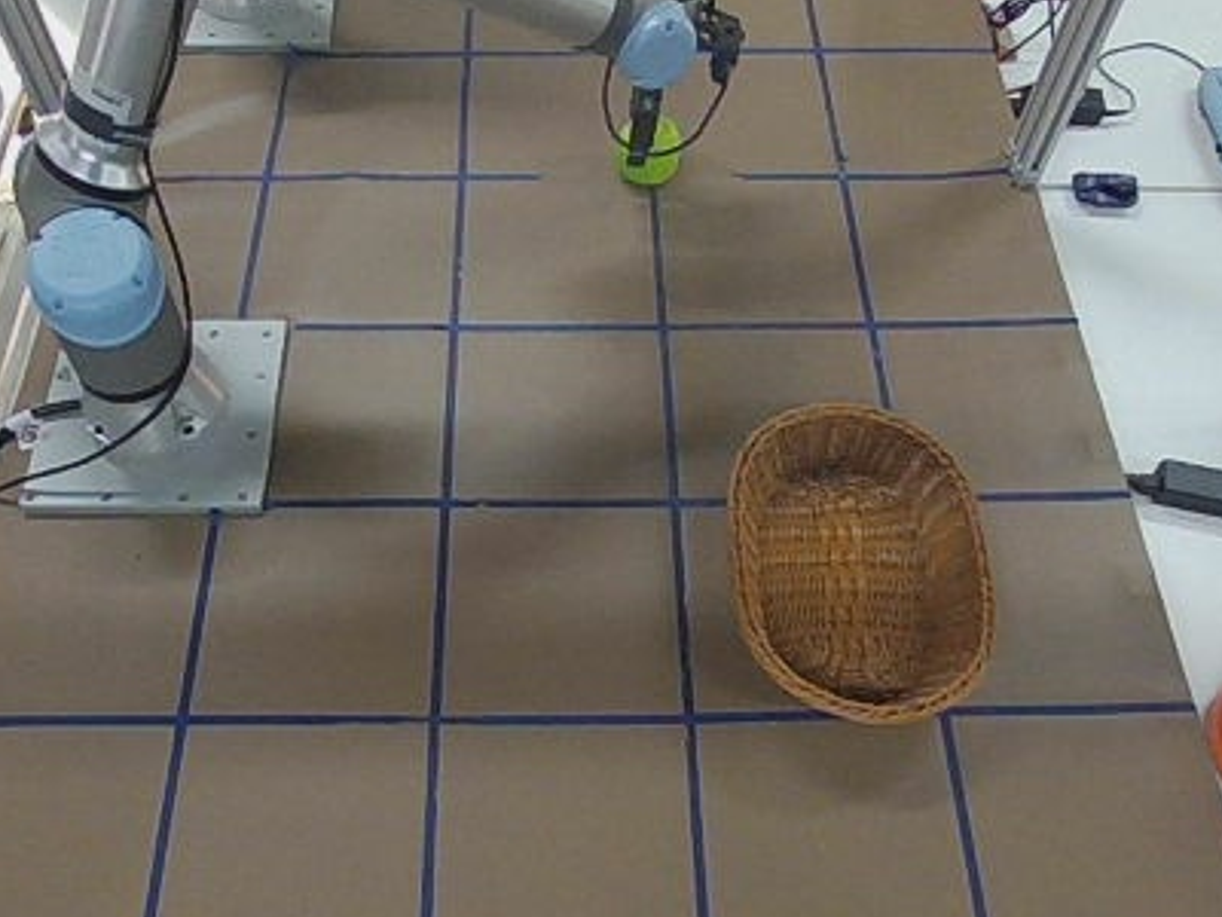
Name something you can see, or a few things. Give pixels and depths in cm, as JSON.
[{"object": "woven wicker basket", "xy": [863, 554], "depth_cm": 112.7}]
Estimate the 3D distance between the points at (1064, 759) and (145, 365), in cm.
94.2
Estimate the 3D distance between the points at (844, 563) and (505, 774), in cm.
39.5
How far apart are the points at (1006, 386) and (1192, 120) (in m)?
0.65
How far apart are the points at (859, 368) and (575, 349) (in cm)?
32.0
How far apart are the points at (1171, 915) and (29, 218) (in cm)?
122.6
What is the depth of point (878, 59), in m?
1.53
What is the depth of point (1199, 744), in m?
1.05
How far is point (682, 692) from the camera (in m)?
1.07
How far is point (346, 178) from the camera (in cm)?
141.5
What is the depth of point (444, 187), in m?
1.41
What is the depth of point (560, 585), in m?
1.13
